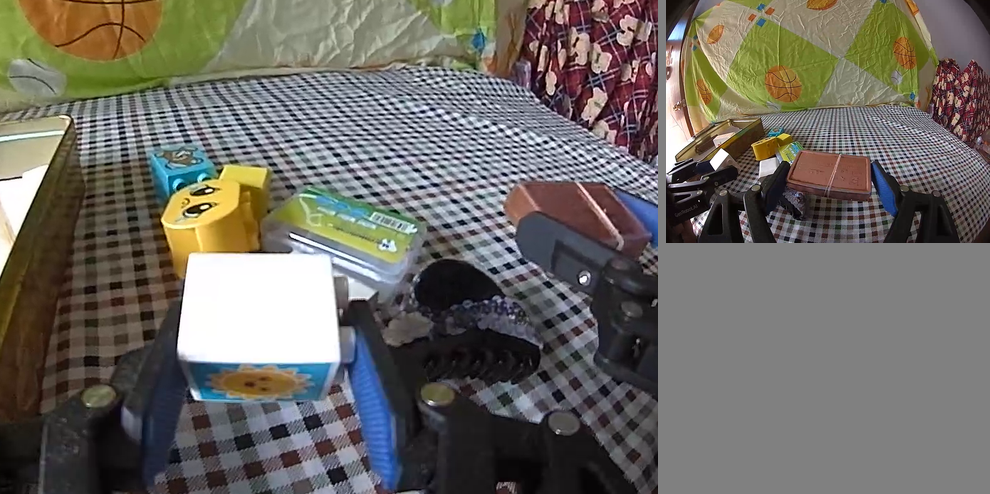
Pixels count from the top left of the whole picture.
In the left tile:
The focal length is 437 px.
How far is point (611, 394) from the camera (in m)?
0.147
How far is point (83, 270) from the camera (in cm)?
22.1
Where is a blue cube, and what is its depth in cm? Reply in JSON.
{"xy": [181, 168], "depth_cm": 26.1}
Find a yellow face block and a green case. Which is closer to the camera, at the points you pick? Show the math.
Yellow face block: at (205, 222), depth ≈ 19.2 cm
Green case: at (344, 232), depth ≈ 21.7 cm
Depths: 19.2 < 21.7
Answer: yellow face block
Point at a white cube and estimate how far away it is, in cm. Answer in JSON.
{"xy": [259, 318], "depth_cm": 10.2}
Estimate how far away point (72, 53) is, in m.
0.406
